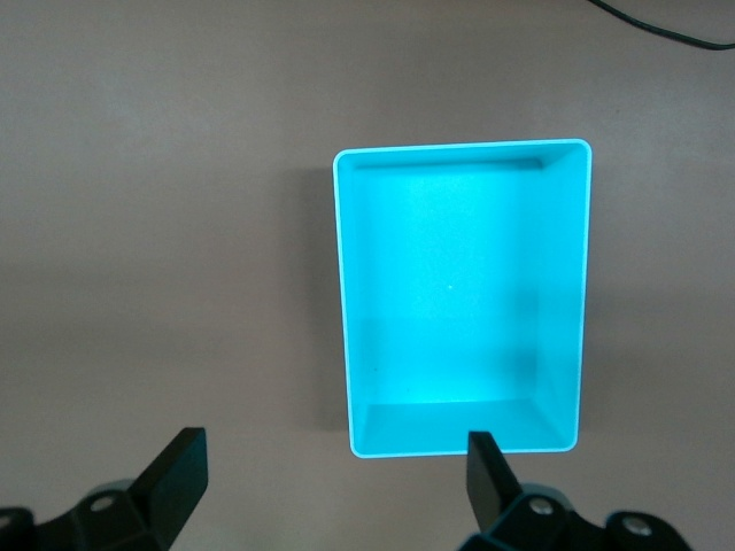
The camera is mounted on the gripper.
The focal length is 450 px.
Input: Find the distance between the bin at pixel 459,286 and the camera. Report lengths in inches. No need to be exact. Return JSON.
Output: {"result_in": 21}
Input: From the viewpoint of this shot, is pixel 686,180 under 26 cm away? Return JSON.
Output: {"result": false}
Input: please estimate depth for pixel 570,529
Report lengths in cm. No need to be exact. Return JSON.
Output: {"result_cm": 10}
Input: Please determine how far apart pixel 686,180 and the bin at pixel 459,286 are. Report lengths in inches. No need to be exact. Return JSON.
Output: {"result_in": 11}
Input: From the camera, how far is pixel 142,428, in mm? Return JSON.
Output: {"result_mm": 586}
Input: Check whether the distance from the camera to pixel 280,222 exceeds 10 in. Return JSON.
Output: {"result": true}
